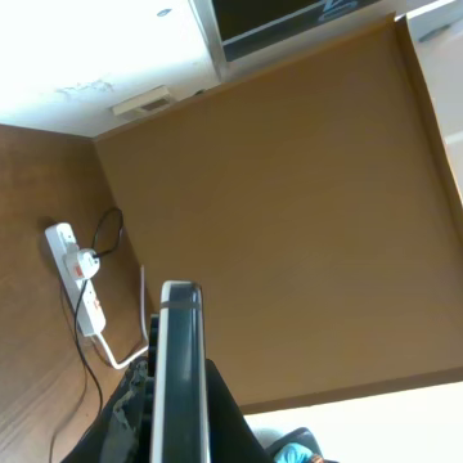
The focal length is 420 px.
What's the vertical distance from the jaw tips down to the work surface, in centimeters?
Around 34.2 centimetres.
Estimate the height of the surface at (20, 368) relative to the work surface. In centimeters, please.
Around 0.0 centimetres.
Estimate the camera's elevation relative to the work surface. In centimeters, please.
Around 37.3 centimetres.
